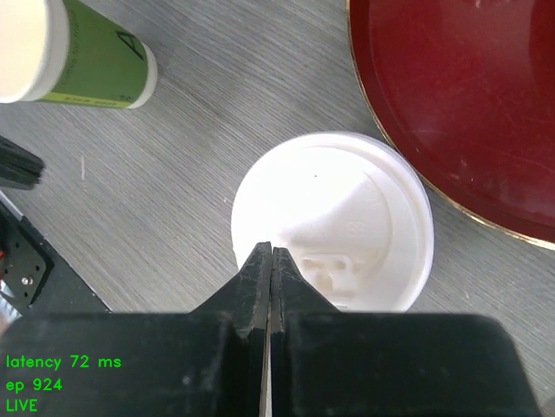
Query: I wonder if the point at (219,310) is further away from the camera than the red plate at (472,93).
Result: no
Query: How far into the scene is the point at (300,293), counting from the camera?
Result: 9.3 cm
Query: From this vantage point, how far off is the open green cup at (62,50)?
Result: 22.7 cm
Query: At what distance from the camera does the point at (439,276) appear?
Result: 24.2 cm
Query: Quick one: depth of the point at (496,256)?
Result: 22.8 cm
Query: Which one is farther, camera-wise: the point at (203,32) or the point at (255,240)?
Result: the point at (203,32)
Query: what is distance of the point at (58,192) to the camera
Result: 38.4 cm
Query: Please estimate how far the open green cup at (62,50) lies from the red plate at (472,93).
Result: 25.7 cm
